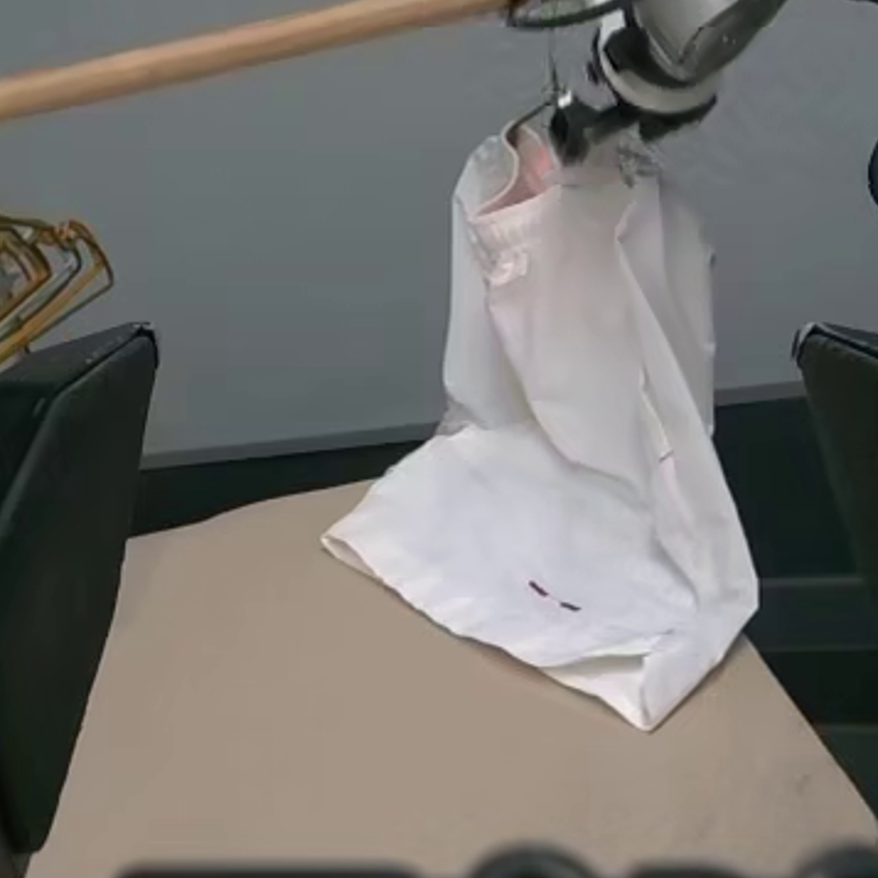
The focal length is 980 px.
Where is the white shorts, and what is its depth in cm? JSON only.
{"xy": [581, 426], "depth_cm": 57.4}
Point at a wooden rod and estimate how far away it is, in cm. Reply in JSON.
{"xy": [215, 45], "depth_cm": 62.5}
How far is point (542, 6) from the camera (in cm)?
59.7
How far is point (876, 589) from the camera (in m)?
0.09
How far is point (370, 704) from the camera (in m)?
0.43
